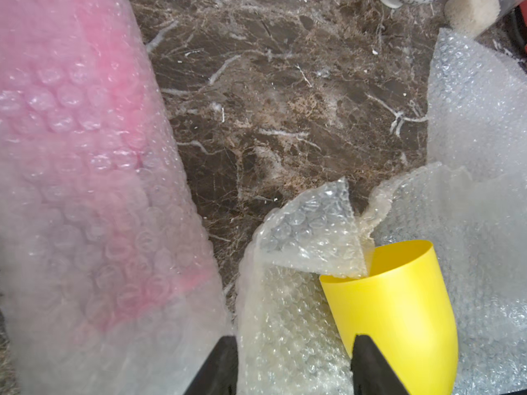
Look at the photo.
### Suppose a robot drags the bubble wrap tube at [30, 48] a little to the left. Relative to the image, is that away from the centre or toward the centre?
away from the centre

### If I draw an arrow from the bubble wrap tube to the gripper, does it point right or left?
right

